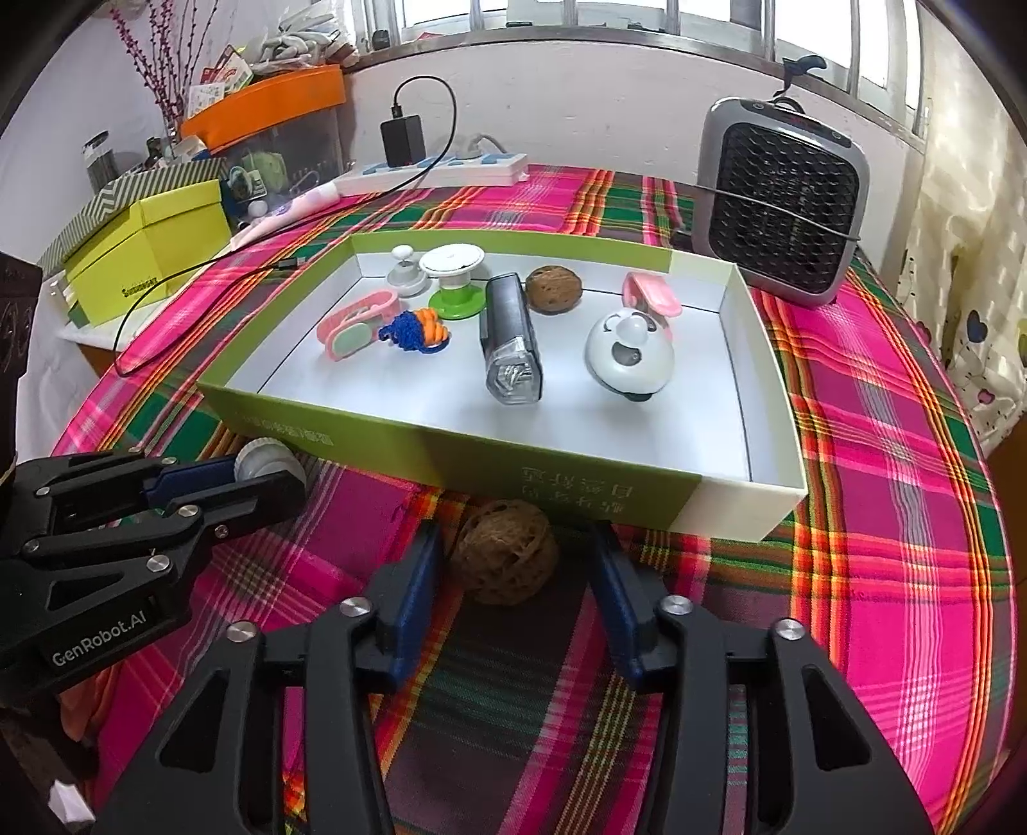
Operator: Would the white power strip need a longer hook than the brown woven rattan ball at (x=504, y=552) to pull it in to the camera?
Robot: Yes
Operator: Putting the white power strip into the spot the white round panda-faced toy currently occupies means moving it which way in the image, right or left?
Robot: Right
Operator: If I poke the left side of the white power strip, as seen in the image, does it move closer to the white round panda-faced toy?
Robot: Yes
Operator: Sliding a ruler held flat across the picture from its top edge downward, which of the brown woven rattan ball at (x=504, y=552) or the white round panda-faced toy does the ruler reach first?
Robot: The white round panda-faced toy
